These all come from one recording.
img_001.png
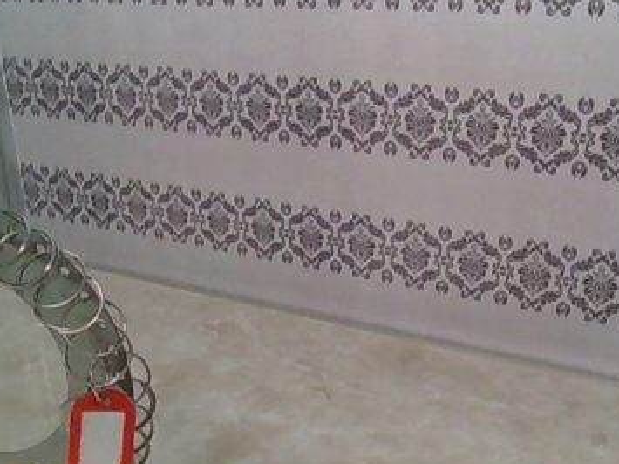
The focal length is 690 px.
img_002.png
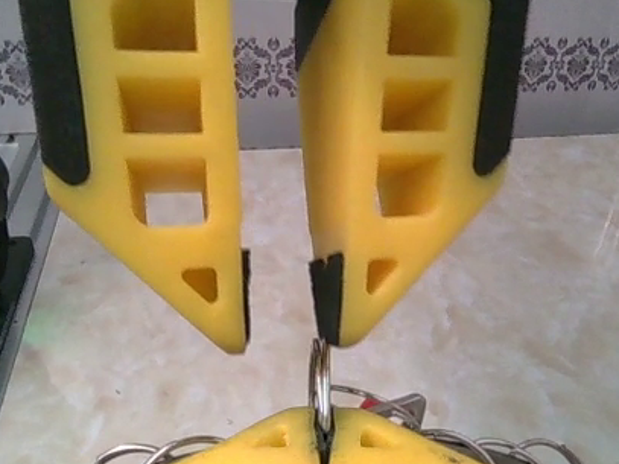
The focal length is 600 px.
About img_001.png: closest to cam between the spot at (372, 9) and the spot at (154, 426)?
spot at (154, 426)
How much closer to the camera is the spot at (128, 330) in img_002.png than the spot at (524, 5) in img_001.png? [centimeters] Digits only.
14.0
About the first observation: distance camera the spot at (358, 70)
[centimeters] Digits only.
65.5
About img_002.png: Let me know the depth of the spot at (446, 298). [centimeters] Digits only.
46.2
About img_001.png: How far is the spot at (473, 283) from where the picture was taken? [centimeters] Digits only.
65.4
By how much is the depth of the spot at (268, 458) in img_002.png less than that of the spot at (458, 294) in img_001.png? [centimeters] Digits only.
59.0
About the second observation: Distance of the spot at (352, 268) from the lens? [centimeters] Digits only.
9.1
